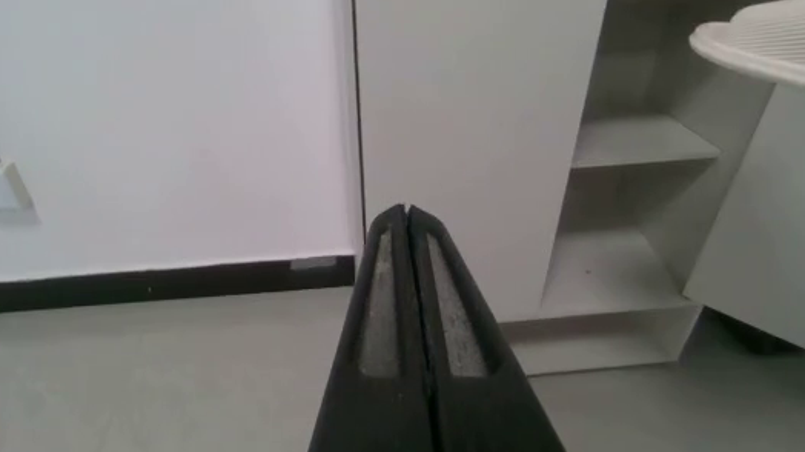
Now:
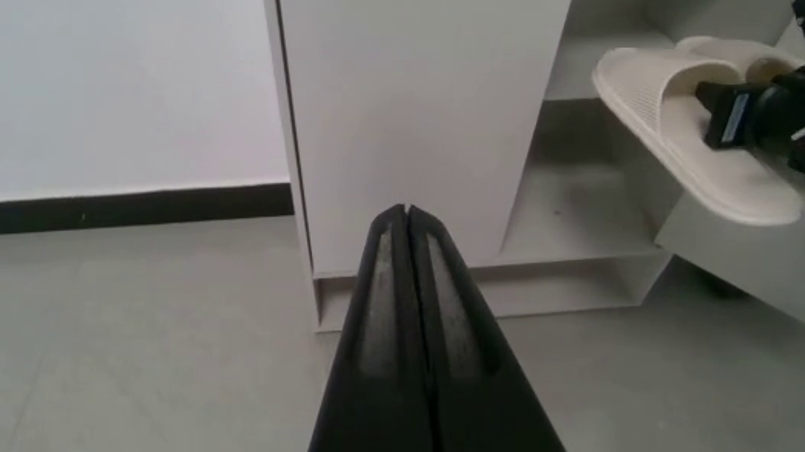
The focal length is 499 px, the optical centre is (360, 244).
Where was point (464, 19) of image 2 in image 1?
[507, 101]
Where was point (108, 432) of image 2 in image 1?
out of view
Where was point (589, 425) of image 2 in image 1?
out of view
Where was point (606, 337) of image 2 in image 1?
[646, 391]
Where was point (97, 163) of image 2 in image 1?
[170, 239]
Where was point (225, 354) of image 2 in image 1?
[284, 412]
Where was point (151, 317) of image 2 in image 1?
[214, 378]
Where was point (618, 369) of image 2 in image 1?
[663, 422]
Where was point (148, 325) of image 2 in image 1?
[211, 386]
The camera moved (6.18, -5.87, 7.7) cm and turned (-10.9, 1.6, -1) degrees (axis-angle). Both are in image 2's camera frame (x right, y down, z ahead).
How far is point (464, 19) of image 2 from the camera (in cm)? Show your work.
Same point in image 1: (507, 101)
Lens distortion: small
Corrected for the turn = (507, 101) rotated by (10.9, -1.6, 1) degrees = (506, -5)
Shift in x = 506 - 464 = 42 px
Pixels from centre = 506 - 360 = 146 px
Depth = (focal length × move right - pixels from centre × move ahead) / shift = (499 × 6.18 - 146 × 7.7) / 42 = (3083.82 - 1124.2) / 42 = 1959.62 / 42 = 46.7 cm
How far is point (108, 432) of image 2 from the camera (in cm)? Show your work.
Same point in image 1: out of view, so can't triangulate
Depth ≈ 72.1 cm
